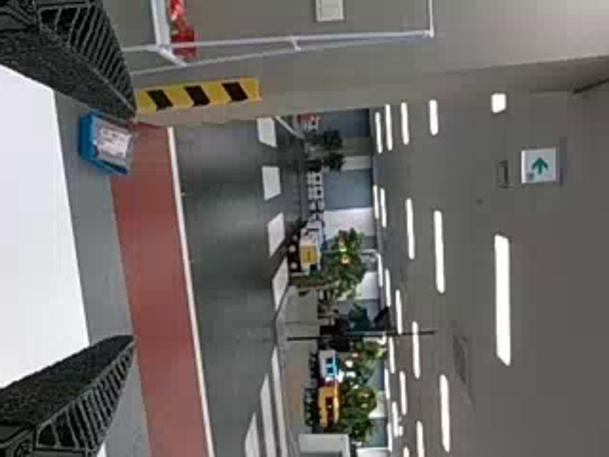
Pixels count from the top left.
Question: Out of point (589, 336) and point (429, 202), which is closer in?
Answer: point (589, 336)

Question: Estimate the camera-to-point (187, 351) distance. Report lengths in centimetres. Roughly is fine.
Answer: 297 cm

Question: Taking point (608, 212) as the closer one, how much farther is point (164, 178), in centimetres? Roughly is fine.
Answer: 41 cm

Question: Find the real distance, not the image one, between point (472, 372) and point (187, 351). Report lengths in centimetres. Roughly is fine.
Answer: 372 cm

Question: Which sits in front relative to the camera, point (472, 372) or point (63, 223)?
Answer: point (63, 223)

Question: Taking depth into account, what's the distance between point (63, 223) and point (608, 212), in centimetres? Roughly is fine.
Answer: 282 cm

